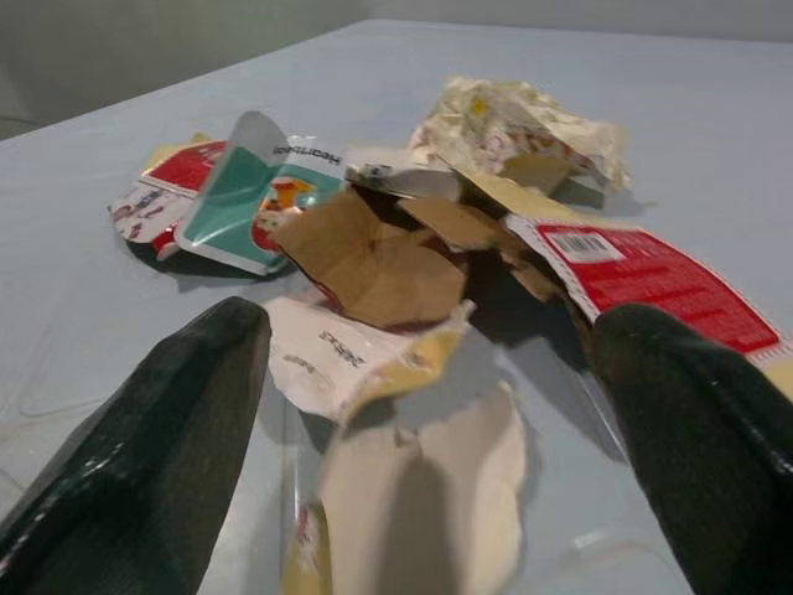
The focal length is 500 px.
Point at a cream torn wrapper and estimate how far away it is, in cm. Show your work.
Pixel: (423, 513)
Endpoints: (320, 489), (519, 489)
Span in the image = 519 - 320 = 199 px
True span ≈ 6.4 cm
Distance from the camera = focal length * true span / span in the image = 500 * 6.4 / 199 = 16.1 cm
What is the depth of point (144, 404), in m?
0.063
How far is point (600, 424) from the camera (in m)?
0.178
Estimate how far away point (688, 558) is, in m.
0.074
